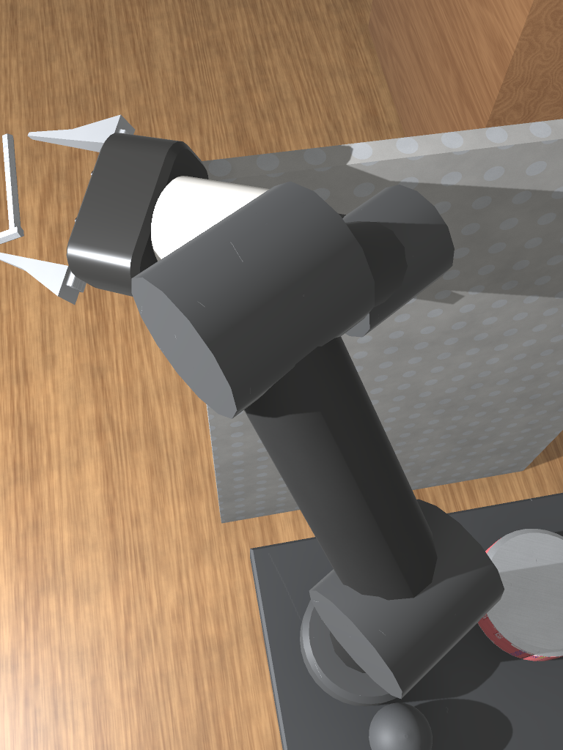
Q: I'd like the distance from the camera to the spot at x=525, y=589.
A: ~50.7 cm
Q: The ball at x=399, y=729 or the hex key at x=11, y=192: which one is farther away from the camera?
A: the hex key
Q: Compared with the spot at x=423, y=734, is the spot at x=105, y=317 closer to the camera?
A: nope
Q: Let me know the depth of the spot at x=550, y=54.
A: ~124.0 cm
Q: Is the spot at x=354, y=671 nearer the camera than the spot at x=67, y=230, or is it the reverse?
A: the spot at x=354, y=671
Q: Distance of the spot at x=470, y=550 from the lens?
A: ~35.2 cm
